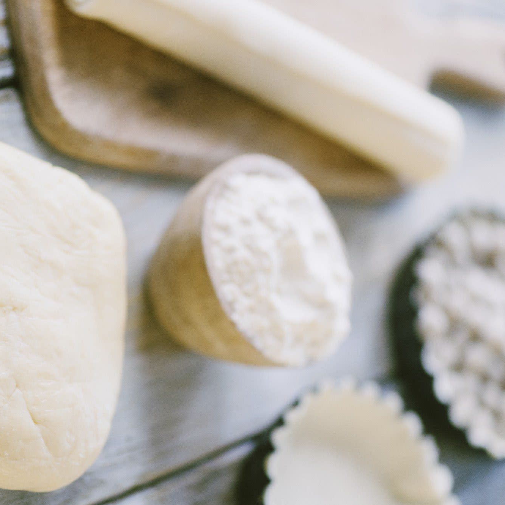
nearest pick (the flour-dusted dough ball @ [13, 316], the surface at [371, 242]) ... the flour-dusted dough ball @ [13, 316]
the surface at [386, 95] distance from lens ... 458 mm
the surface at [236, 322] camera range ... 370 mm
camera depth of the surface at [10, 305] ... 348 mm
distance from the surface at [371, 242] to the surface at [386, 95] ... 109 mm
